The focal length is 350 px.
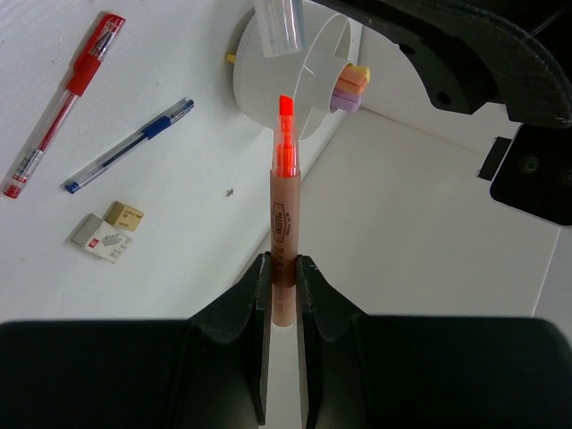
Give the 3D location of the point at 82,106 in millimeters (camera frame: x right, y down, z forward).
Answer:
(-149, -79, 260)

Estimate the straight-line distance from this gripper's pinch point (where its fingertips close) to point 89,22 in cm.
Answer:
21.8

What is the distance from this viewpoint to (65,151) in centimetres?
26.4

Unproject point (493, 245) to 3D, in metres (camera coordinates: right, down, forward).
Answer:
(0.448, 0.069, 0.741)

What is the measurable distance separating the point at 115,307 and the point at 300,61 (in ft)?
1.118

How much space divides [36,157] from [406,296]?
659mm

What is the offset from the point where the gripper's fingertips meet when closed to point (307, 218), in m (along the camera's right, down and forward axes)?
(0.055, -0.008, 0.661)

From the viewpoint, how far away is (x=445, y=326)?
0.108 feet

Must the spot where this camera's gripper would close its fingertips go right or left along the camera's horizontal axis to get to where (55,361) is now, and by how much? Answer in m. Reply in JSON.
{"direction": "left", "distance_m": 0.021}

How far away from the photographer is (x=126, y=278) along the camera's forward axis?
0.403 metres

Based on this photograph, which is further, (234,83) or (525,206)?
(234,83)

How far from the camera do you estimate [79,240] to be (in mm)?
305

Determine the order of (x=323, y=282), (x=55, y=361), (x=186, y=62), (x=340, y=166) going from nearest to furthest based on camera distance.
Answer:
(x=55, y=361) < (x=323, y=282) < (x=186, y=62) < (x=340, y=166)

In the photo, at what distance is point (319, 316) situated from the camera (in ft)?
0.264

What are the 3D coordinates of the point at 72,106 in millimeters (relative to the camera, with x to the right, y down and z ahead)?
(-150, -76, 249)

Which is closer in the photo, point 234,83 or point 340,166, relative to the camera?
point 234,83

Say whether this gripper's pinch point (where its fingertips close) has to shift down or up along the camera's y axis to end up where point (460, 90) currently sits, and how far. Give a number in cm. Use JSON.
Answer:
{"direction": "up", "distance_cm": 7.0}

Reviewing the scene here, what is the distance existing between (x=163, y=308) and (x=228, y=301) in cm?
46.8

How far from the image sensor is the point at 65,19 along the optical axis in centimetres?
22.3

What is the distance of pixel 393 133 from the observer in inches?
35.66

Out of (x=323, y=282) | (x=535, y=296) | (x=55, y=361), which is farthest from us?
(x=535, y=296)

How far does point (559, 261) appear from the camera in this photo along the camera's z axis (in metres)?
0.833

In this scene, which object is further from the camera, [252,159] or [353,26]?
[353,26]

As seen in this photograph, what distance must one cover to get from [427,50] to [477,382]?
0.130m

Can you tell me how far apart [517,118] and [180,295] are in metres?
0.513

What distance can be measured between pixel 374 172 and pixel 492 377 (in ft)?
2.813

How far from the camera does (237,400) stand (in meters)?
0.061
